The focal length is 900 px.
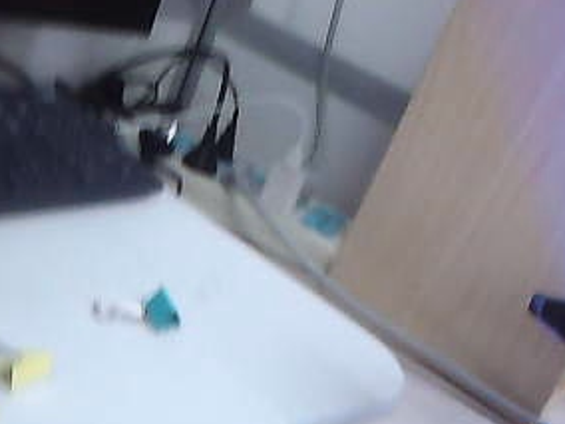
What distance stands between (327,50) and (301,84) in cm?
4.6

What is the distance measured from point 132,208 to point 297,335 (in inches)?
6.32

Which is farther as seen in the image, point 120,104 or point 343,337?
point 120,104

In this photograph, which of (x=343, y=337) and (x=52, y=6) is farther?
(x=52, y=6)

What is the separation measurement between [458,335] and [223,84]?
324mm

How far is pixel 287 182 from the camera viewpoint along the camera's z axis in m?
0.82

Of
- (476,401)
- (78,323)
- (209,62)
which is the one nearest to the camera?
(78,323)

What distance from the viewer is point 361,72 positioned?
90.8cm

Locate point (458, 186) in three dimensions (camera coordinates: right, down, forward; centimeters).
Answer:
(13.7, -2.1, 72.7)

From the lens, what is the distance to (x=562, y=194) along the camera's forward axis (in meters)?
0.69

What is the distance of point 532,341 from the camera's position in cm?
70.7

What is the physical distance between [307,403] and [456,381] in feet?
0.85

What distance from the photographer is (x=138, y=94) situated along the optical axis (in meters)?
0.93

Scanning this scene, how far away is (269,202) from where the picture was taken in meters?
0.83

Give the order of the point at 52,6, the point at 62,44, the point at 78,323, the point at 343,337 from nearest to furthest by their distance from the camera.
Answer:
the point at 78,323 → the point at 343,337 → the point at 52,6 → the point at 62,44

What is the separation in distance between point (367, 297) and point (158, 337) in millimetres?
309

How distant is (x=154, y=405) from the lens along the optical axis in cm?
44.9

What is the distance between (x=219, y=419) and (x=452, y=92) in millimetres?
366

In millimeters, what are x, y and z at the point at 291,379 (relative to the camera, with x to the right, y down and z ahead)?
(5, 96, 527)

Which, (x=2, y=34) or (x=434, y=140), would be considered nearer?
(x=434, y=140)

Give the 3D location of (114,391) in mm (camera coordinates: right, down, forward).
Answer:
(-83, 89, 446)

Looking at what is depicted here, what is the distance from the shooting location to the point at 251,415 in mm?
479

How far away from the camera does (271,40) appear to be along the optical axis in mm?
964
